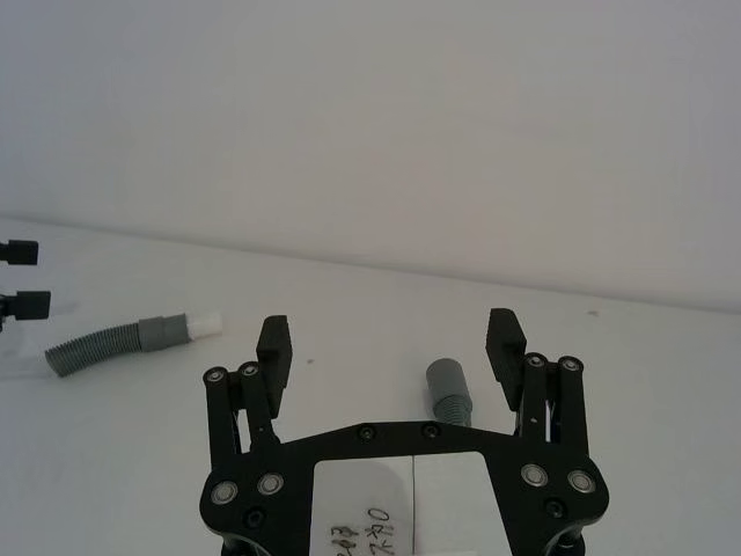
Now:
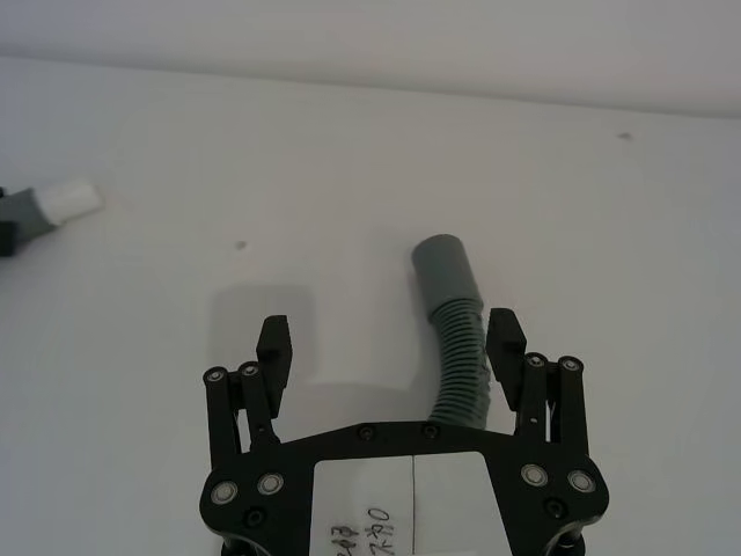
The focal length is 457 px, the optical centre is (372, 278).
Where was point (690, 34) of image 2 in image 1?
[628, 248]
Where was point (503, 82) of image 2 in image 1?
[502, 273]
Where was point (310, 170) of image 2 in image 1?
[362, 320]
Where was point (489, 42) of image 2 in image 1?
[490, 246]
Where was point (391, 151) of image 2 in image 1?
[419, 312]
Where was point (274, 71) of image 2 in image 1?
[343, 258]
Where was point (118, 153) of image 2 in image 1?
[235, 300]
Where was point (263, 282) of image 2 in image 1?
[323, 386]
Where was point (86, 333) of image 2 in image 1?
[202, 406]
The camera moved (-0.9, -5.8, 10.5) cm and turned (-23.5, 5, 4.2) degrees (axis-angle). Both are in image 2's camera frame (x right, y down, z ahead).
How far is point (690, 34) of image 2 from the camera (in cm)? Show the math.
Same point in image 1: (628, 248)
Lens distortion: small
With the camera's turn undone = (628, 248) rotated by (23.5, -5, -4.2) degrees = (596, 29)
Parallax in x = 596 - 690 = -94 px
Pixels from centre = 596 - 372 = 224 px
Depth = (focal length * move right - pixels from centre * move ahead) / parallax = (457 * (-0.9) - 224 * 10.5) / (-94) = (-411.3 - 2352) / (-94) = -2763.3 / (-94) = 29.4 cm
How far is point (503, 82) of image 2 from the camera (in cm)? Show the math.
Same point in image 1: (502, 273)
Lens distortion: small
With the camera's turn undone = (502, 273) rotated by (23.5, -5, -4.2) degrees = (462, 66)
Parallax in x = 462 - 503 = -41 px
Pixels from centre = 462 - 372 = 90 px
Depth = (focal length * move right - pixels from centre * move ahead) / parallax = (457 * (-0.9) - 90 * 10.5) / (-41) = (-411.3 - 945) / (-41) = -1356.3 / (-41) = 33.1 cm
